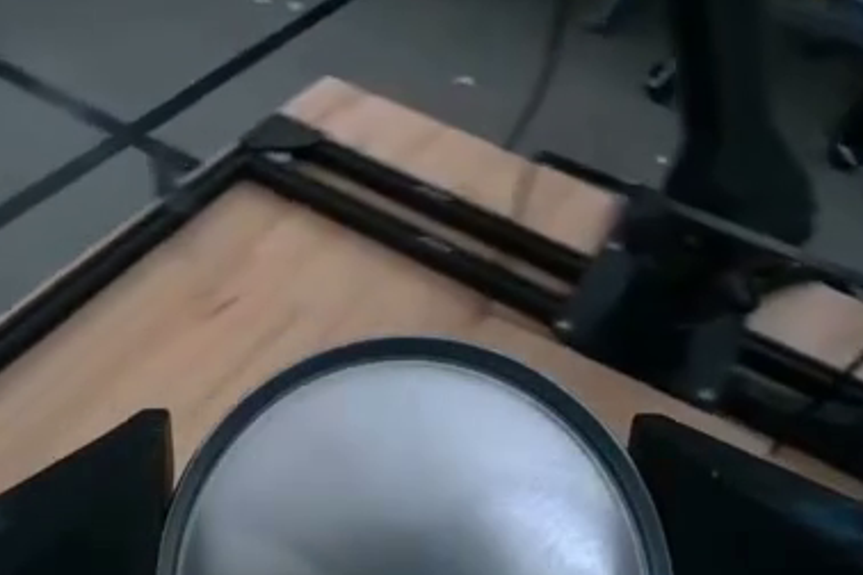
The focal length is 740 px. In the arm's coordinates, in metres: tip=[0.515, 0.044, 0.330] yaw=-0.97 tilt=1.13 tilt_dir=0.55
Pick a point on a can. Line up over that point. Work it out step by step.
Can: at (412, 539)
Going straight down, the gripper lands at: (420, 458)
Offset right in the image ~ -0.002 m
Offset up in the image ~ -0.014 m
Image right, in the arm's axes = (cos(yaw), sin(yaw)) = (cos(-0.97), sin(-0.97)) = (0.565, -0.825)
Image up, in the arm's axes = (-sin(yaw), cos(yaw)) = (0.825, 0.565)
Move = offset right * image right + offset up * image up = -0.002 * (0.565, -0.825) + (-0.014) * (0.825, 0.565) = (-0.013, -0.006) m
New position = tip + move = (0.515, 0.044) + (-0.013, -0.006) = (0.502, 0.038) m
Length of the move = sqrt((-0.013)**2 + (-0.006)**2) = 0.014 m
Lined up before moving (within 0.02 m)? 0.014 < 0.02, so yes
